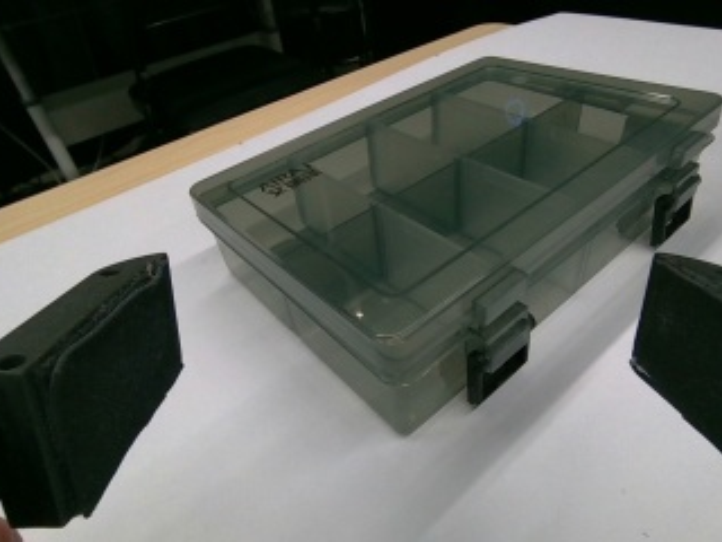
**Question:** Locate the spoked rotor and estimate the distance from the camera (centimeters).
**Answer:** I can't tell, because I don't see any spoked rotor.

**Question:** How far apart, point to point, are the point at (x=219, y=391) and the point at (x=533, y=80) (centimeters)?
**Answer:** 22.8 cm

**Question:** Where in the image can you see the box?
**Answer:** (x=459, y=213)

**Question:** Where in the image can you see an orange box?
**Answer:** I can't answer that: there isn't an orange box in the photo.

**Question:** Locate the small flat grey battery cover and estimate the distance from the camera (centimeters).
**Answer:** I can't spot any small flat grey battery cover.

